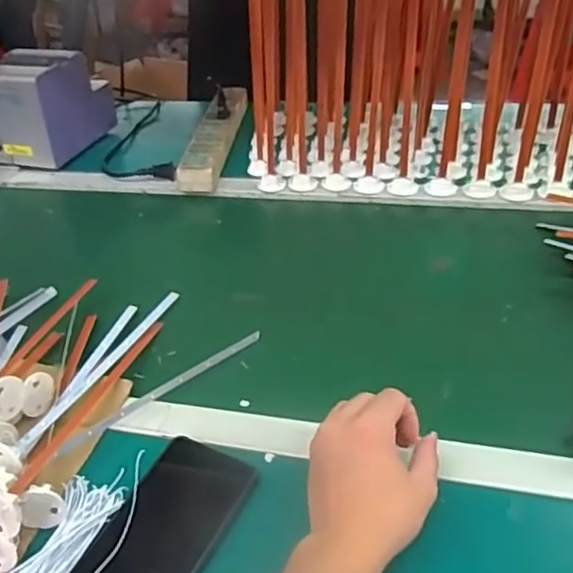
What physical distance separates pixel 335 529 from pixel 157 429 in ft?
0.642

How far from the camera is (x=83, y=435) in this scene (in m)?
0.509

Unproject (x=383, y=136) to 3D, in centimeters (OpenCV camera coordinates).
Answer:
(12.2, -19.7, 90.8)

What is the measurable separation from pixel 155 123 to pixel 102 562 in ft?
2.810

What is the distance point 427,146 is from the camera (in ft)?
3.128

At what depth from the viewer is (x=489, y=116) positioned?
837 mm

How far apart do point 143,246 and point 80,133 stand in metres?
0.292

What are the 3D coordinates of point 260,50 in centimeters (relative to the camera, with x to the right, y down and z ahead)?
(-3.9, -30.6, 87.6)

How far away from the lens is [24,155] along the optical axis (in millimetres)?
964

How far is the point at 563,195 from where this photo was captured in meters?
0.834

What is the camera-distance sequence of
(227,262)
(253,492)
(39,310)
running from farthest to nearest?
(227,262) → (39,310) → (253,492)

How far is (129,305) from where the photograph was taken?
68.3 cm

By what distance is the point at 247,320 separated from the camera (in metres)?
0.673

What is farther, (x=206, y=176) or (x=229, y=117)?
(x=229, y=117)

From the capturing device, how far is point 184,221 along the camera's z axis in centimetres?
87.1

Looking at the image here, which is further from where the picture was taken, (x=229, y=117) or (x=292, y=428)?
(x=229, y=117)

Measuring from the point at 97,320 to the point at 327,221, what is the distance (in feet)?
1.122

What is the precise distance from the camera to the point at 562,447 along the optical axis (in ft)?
1.792

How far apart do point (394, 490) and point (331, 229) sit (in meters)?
0.448

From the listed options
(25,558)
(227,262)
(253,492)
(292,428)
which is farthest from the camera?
(227,262)

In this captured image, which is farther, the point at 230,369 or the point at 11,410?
the point at 230,369

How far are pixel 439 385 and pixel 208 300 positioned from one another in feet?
0.809

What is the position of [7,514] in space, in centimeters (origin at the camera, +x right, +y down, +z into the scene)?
(-18.6, 15.2, 41.2)
